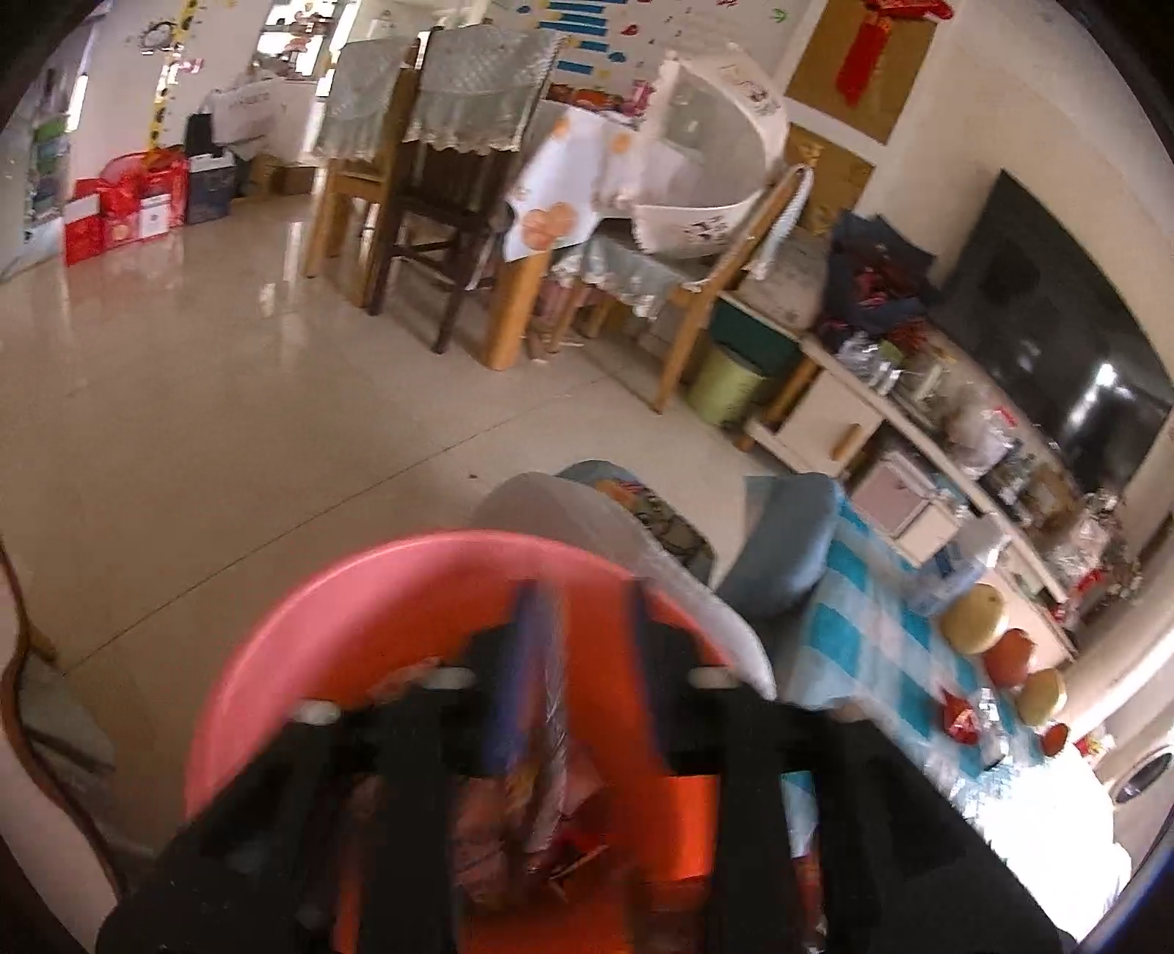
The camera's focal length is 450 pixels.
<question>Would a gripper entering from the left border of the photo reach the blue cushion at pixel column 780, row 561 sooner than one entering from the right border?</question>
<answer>no</answer>
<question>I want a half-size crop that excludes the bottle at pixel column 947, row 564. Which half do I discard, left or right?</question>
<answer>right</answer>
